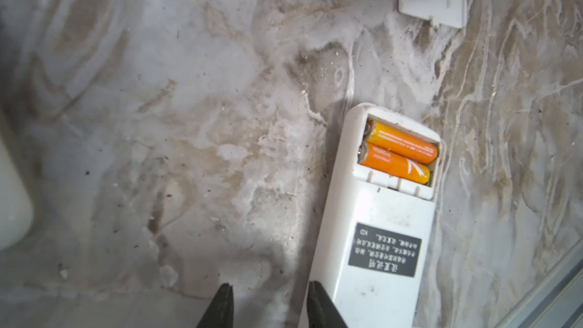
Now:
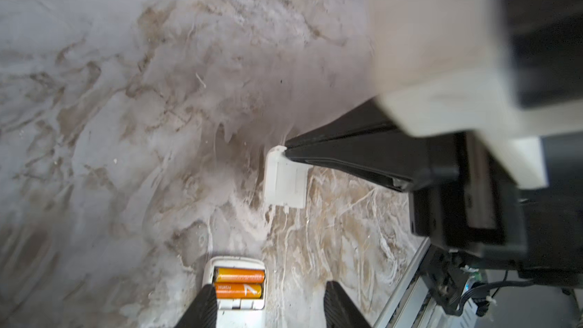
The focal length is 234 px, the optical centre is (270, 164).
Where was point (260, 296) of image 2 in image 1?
[427, 181]
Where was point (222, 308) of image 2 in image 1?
[375, 183]
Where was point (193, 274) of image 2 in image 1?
[322, 126]
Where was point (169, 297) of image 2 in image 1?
[287, 151]
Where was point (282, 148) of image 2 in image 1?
moved
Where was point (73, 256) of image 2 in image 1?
[148, 45]
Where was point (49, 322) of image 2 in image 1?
[119, 139]
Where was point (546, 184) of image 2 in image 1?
out of view
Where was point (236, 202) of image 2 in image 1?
[395, 29]
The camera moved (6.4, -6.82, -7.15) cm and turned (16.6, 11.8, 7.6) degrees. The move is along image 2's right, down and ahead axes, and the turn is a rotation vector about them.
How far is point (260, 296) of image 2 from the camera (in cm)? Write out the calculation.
Same point in image 1: (427, 181)
Lens distortion: small, but non-square pixels can throw off triangulation
Depth ≈ 19.6 cm
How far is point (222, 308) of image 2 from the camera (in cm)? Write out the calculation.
Same point in image 1: (375, 183)
Lens distortion: small, but non-square pixels can throw off triangulation
Depth ≈ 17.7 cm
